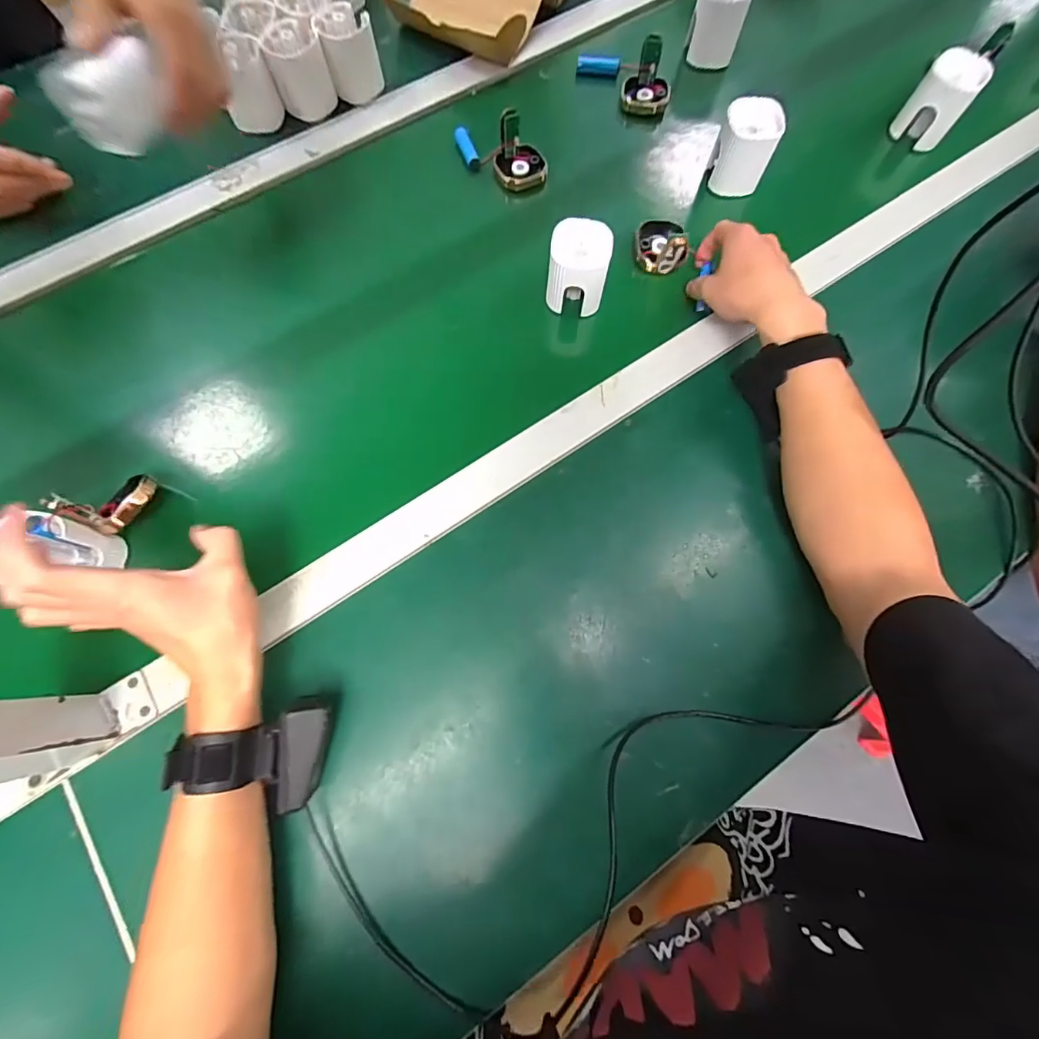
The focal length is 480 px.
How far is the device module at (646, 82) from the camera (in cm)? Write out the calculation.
Edges: (650, 33), (650, 118)
Real size ~ 9.8 cm
Apparent size = 118 - 33 = 85 px
Depth = focal length * real size / apparent size = 480 * 9.8 / 85 = 55.3 cm
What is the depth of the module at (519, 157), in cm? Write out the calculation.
Edges: (501, 115), (542, 186)
Real size ~ 9.0 cm
Apparent size = sqrt((542 - 501)**2 + (186 - 115)**2) = 82 px
Depth = focal length * real size / apparent size = 480 * 9.0 / 82 = 52.7 cm
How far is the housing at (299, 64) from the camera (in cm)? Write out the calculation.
Edges: (280, 19), (317, 123)
Real size ~ 12.2 cm
Apparent size = sqrt((317 - 280)**2 + (123 - 19)**2) = 110 px
Depth = focal length * real size / apparent size = 480 * 12.2 / 110 = 53.2 cm
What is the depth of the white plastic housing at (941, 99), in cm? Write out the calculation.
Edges: (983, 55), (913, 151)
Real size ~ 13.1 cm
Apparent size = sqrt((983 - 913)**2 + (151 - 55)**2) = 119 px
Depth = focal length * real size / apparent size = 480 * 13.1 / 119 = 52.8 cm
